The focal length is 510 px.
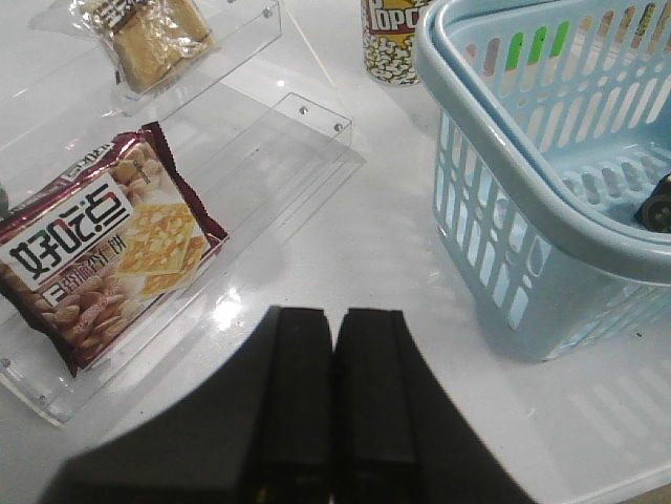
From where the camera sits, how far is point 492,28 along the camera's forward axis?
35.6 centimetres

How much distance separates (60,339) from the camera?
0.345 m

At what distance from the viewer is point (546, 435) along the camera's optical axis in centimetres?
35.1

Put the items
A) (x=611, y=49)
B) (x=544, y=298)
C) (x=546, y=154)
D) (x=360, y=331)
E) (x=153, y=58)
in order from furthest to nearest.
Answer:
(x=546, y=154) → (x=611, y=49) → (x=153, y=58) → (x=544, y=298) → (x=360, y=331)

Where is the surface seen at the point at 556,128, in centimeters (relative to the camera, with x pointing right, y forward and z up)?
(19.5, 45.8, 8.8)

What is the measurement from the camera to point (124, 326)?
1.234ft

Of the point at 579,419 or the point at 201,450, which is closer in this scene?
the point at 201,450

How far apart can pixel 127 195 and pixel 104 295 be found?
0.232 ft

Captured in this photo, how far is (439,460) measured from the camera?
0.230ft

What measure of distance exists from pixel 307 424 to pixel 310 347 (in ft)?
0.075

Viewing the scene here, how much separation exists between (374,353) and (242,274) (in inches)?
13.68

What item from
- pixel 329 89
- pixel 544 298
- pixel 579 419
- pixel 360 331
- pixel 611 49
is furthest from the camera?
pixel 329 89

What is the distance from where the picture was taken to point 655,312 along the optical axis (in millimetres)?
362

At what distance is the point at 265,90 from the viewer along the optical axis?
1.911 ft

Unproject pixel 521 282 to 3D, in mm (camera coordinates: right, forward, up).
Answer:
(117, 326, -34)

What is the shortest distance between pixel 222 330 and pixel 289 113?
25.8 centimetres

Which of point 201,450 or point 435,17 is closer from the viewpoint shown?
point 201,450

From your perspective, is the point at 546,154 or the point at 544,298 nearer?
the point at 544,298

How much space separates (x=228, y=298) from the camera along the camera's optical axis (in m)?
0.420

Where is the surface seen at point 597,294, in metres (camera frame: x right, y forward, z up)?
(0.139, 0.277, -0.035)

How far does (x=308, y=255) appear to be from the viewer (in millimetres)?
444

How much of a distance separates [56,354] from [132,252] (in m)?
0.105

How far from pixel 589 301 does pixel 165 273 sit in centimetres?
28.8
